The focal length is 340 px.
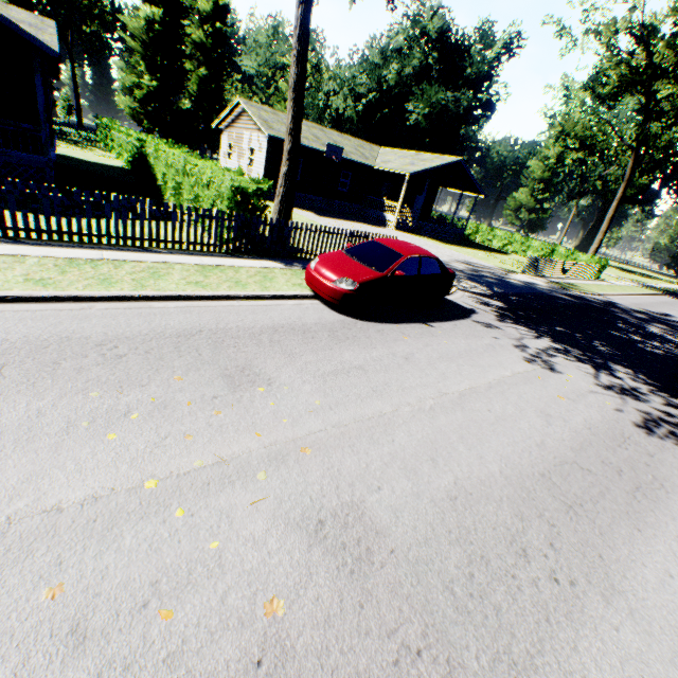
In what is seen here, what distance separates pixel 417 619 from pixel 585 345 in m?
10.9

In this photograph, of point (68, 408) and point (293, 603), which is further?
point (68, 408)

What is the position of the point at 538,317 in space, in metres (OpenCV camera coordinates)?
(7.47, -0.81, 12.68)

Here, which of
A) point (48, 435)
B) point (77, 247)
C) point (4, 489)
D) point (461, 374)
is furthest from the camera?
point (77, 247)

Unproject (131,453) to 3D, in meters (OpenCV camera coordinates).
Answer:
(-2.09, 1.16, 3.43)

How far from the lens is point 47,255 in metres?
7.13

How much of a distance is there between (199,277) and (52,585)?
667 centimetres

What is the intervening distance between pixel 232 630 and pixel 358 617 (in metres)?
0.93

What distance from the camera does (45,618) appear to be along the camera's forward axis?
2.19m

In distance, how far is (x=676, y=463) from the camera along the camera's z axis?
224 inches

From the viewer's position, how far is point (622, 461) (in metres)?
5.36

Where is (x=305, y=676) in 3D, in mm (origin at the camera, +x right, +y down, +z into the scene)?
(-219, 2216, 2227)

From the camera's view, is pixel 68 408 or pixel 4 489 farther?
pixel 68 408

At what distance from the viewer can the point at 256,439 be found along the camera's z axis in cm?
399

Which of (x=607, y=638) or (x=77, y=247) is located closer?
(x=607, y=638)

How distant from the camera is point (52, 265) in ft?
22.2

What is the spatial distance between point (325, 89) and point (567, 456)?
55.2m

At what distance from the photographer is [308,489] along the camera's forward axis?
3.53 metres

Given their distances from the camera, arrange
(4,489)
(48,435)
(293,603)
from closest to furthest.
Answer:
(293,603) → (4,489) → (48,435)

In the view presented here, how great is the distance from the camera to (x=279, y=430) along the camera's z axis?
420 centimetres

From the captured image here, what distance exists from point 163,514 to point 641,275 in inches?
2865

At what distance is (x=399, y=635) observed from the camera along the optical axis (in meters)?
2.56

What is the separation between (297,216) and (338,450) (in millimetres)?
21025
